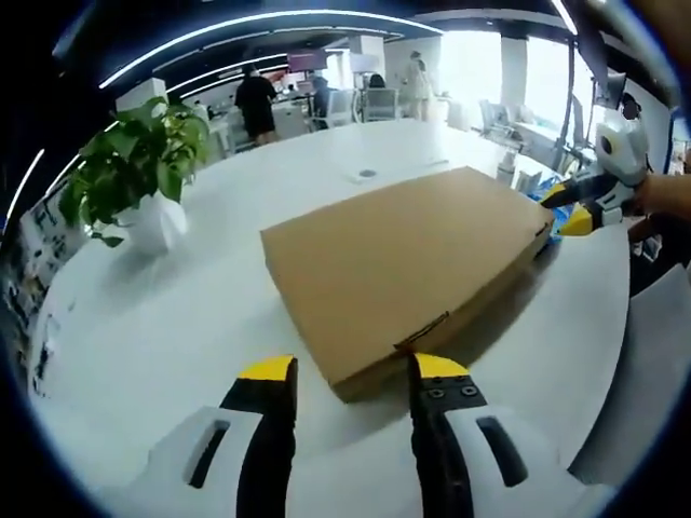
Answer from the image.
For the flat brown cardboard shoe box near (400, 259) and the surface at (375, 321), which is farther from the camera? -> Farther: the flat brown cardboard shoe box near (400, 259)
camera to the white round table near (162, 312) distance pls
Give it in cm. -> 24.1 centimetres.
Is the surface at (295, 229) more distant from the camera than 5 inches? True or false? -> true
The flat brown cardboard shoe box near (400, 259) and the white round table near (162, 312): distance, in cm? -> It comes to 33.6 centimetres.
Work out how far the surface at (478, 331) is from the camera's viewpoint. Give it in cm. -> Around 20.3 centimetres.
